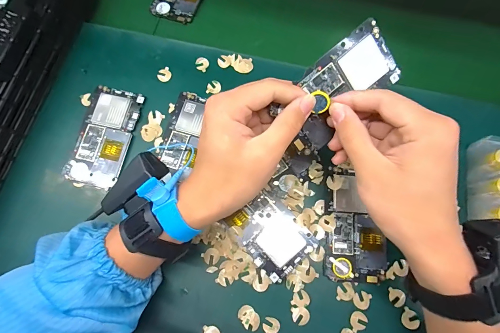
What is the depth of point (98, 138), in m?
0.350
